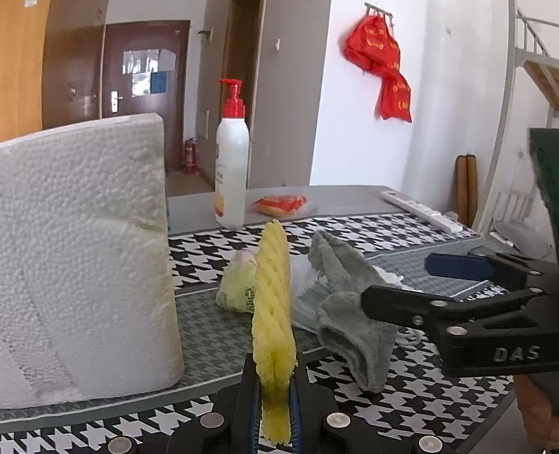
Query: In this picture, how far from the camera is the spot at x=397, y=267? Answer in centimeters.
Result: 34.8 centimeters.
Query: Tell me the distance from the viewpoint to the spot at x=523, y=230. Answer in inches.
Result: 53.0 inches.
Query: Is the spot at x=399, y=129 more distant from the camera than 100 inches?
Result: No.
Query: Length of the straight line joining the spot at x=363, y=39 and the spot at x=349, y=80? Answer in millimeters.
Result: 242 millimeters.
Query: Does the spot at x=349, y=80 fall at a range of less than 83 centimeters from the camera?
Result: No.
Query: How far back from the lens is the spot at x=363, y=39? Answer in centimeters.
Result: 121.5 centimeters.
